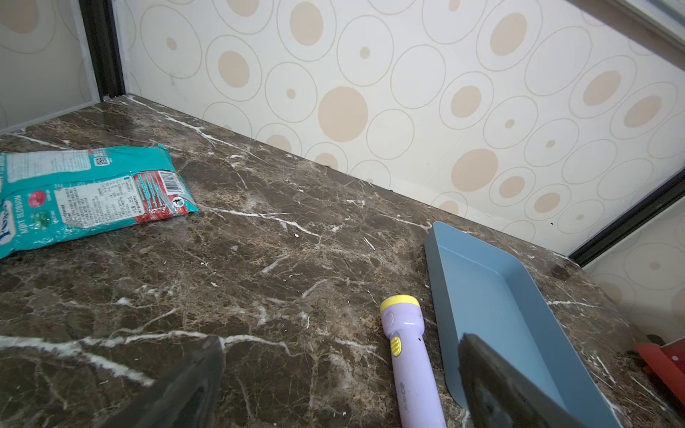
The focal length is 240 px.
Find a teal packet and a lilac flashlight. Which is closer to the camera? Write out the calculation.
Teal packet: at (70, 193), depth: about 23.2 cm
Lilac flashlight: at (400, 309), depth: about 25.6 cm
Compare the depths: 23.2 < 25.6
Closer: teal packet
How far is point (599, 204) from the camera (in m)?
0.610
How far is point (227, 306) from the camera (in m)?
0.234
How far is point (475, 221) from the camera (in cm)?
64.9
